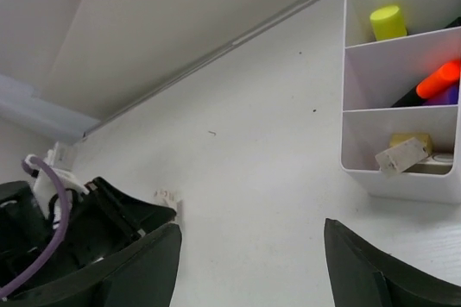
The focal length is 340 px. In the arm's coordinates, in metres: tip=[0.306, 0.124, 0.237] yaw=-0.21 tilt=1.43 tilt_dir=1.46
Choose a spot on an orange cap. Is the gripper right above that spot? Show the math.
Orange cap: at (449, 72)
Spot straight below the gripper: (402, 303)
Offset right in the picture: about 0.095 m
Offset up in the picture: about 0.146 m
Picture right, in the arm's axes = (cos(yaw), sin(yaw)) = (cos(-0.21), sin(-0.21)) = (0.978, -0.208)
Picture up, in the arm's axes = (-sin(yaw), cos(yaw)) = (0.208, 0.978)
Move = offset right * picture right + offset up * picture up = 0.095 * (0.978, -0.208) + 0.146 * (0.208, 0.978) = (0.123, 0.123) m
New position = tip + move = (0.306, 0.124) + (0.123, 0.123) = (0.429, 0.247) m
Distance to move = sqrt(0.123^2 + 0.123^2) = 0.174 m
Lined up (within 0.02 m)? 0.174 >= 0.02, so no
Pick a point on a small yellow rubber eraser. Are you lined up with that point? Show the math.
Small yellow rubber eraser: at (388, 18)
Spot straight below the gripper: (402, 303)
Offset right in the picture: about 0.066 m, after correcting for the viewing angle (in raw pixels, the point is left of the landing spot)
Offset up in the picture: about 0.206 m
Picture right, in the arm's axes = (cos(yaw), sin(yaw)) = (cos(-0.21), sin(-0.21)) = (0.978, -0.208)
Picture up, in the arm's axes = (-sin(yaw), cos(yaw)) = (0.208, 0.978)
Move = offset right * picture right + offset up * picture up = 0.066 * (0.978, -0.208) + 0.206 * (0.208, 0.978) = (0.107, 0.188) m
New position = tip + move = (0.306, 0.124) + (0.107, 0.188) = (0.413, 0.312) m
Distance to move = sqrt(0.107^2 + 0.188^2) = 0.216 m
Lined up (within 0.02 m)? 0.216 >= 0.02, so no
